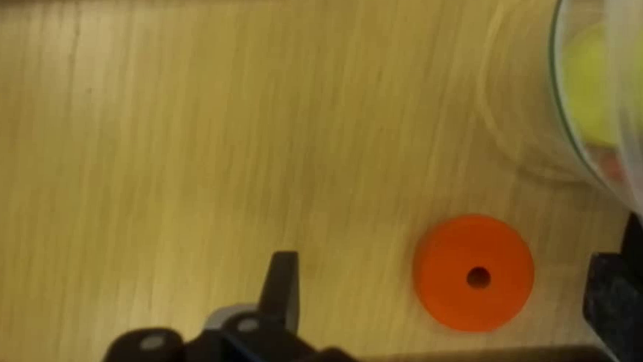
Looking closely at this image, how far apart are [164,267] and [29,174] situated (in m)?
0.050

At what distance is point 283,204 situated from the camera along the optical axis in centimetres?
17.1

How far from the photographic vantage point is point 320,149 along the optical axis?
0.552 ft

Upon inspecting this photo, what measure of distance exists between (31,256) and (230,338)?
0.098 meters

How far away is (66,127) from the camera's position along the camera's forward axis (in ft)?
0.555

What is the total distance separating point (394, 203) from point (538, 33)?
6.8cm

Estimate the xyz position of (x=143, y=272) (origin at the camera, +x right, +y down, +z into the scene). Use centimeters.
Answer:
(-5.7, 3.0, 17.4)

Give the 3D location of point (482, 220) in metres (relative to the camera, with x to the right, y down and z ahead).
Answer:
(0.050, 0.012, 0.163)

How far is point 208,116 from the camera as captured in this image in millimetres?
168

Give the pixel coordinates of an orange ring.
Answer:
[474,272]

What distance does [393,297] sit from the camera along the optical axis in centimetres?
17.4

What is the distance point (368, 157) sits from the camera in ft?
0.552

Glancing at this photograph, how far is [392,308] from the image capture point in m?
0.174

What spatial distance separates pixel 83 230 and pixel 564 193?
15.3 cm

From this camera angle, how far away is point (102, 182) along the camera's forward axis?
0.171 metres
